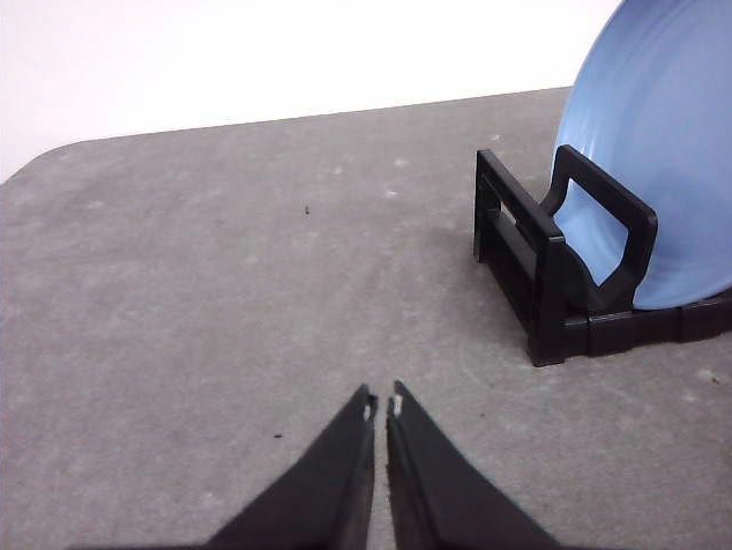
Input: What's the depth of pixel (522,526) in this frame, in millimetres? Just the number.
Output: 70
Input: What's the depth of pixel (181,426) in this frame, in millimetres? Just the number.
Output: 284
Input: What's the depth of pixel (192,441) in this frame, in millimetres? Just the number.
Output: 275
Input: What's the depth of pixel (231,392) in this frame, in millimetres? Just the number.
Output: 301
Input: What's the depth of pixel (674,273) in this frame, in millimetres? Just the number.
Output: 275
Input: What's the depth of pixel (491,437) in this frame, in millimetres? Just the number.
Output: 257
